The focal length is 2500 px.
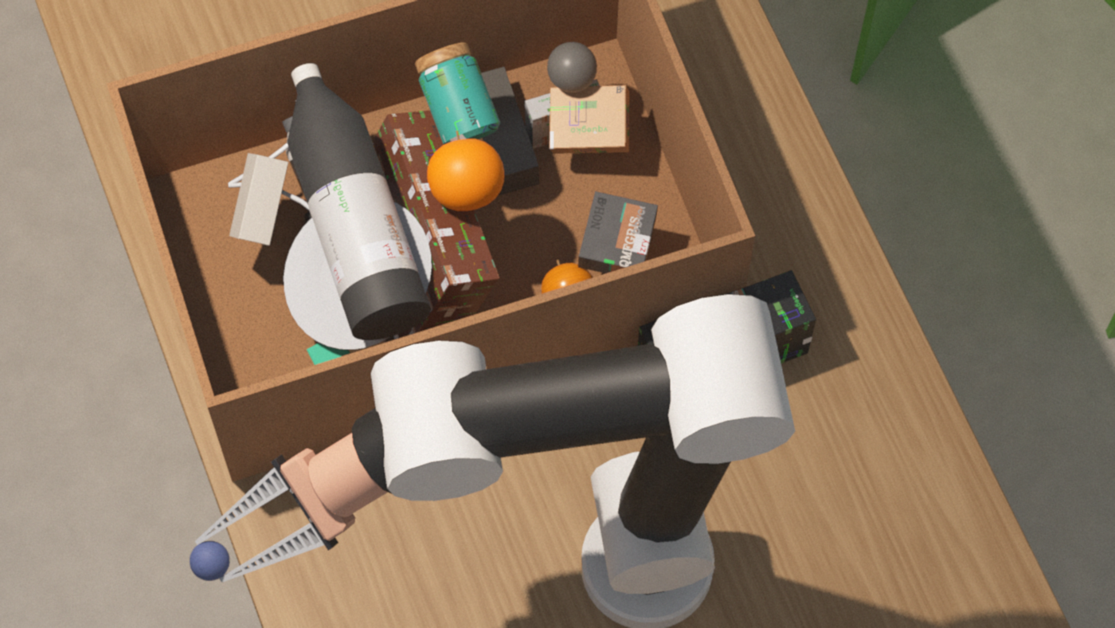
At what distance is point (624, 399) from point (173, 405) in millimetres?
1650

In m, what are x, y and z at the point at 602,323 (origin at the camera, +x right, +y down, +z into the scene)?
(0.049, 0.011, 2.719)

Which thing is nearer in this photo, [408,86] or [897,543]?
[897,543]

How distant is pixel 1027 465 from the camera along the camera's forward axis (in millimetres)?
3740

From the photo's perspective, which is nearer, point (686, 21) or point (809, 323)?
point (809, 323)

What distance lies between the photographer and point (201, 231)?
2.884 m

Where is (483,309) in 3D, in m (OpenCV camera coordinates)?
(-0.085, -0.005, 2.846)

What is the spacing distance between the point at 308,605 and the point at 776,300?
0.608 metres

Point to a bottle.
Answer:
(354,213)

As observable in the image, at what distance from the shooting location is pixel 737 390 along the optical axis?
7.208 feet

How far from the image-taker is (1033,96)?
13.105ft

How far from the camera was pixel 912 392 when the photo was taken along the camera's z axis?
2811 millimetres

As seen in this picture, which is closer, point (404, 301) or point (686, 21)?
point (404, 301)

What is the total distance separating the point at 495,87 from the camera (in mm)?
2910

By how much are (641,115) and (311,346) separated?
48.0 centimetres

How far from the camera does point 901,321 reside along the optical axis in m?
2.846

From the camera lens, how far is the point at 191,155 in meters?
2.897

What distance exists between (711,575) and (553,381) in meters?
0.491
